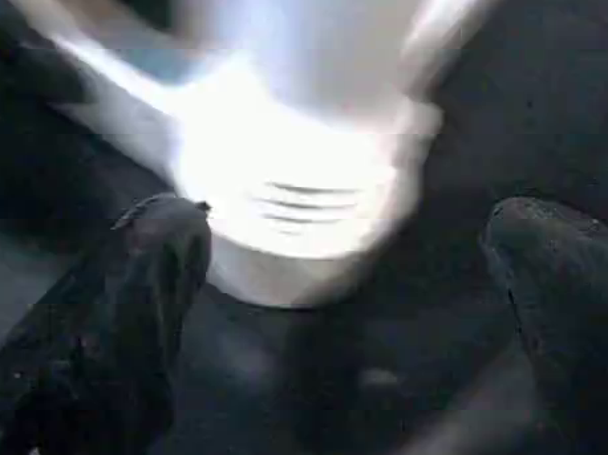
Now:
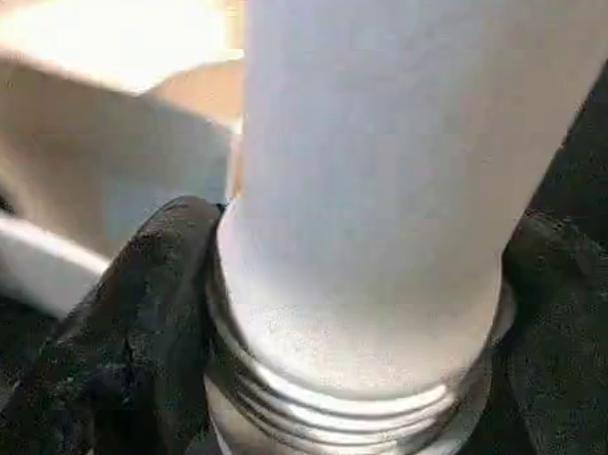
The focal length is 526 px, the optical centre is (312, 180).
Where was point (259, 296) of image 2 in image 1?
[270, 48]
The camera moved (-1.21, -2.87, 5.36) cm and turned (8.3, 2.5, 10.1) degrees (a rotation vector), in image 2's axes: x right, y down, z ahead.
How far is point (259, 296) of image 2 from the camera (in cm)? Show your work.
Match in image 1: (270, 48)
Lens distortion: small
Corrected for the turn = (270, 48) rotated by (-8.3, -2.5, -10.1) degrees = (233, 137)
Shift in y = 137 - 296 = -159 px
Pixels from centre = 137 - 180 = -43 px
Depth = (focal length × move down - pixels from centre × move ahead) / shift = (526 × (-2.87) - (-43) × 5.36) / (-159) = (-1509.62 - (-230.48)) / (-159) = -1279.14 / (-159) = 8.0 cm
